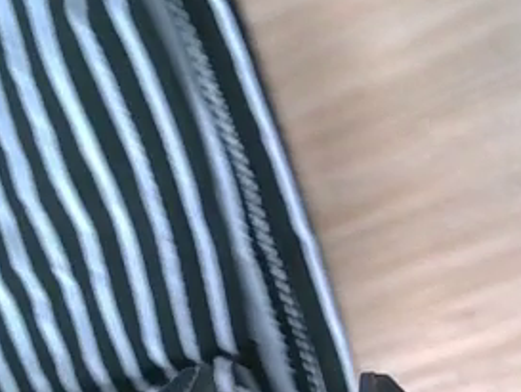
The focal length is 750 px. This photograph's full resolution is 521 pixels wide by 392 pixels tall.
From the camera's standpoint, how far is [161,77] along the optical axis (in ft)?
0.601

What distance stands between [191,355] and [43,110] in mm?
72

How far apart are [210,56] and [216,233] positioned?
1.65 inches

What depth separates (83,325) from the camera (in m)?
0.199

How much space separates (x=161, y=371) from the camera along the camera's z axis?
0.196 m

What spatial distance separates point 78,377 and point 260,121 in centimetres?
8.6

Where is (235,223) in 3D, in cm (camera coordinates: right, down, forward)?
(-0.6, 0.7, 18.5)

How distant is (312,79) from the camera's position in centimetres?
17.5

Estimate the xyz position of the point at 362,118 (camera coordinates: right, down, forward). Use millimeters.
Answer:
(23, -17, 174)

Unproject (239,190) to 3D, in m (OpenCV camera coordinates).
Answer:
(-0.005, -0.001, 0.183)

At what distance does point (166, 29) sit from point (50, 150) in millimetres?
43

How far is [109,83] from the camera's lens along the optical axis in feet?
0.611

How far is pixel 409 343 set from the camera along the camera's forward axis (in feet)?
0.592

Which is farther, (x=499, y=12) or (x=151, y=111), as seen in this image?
(x=151, y=111)

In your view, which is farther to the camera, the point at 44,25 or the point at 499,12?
the point at 44,25

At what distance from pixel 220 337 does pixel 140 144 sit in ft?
0.171

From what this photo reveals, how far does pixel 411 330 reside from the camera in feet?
0.590

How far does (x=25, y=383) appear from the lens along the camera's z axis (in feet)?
0.677

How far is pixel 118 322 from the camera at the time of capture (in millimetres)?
197

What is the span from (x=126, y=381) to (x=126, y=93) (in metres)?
0.075

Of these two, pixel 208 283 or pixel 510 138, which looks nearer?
pixel 510 138
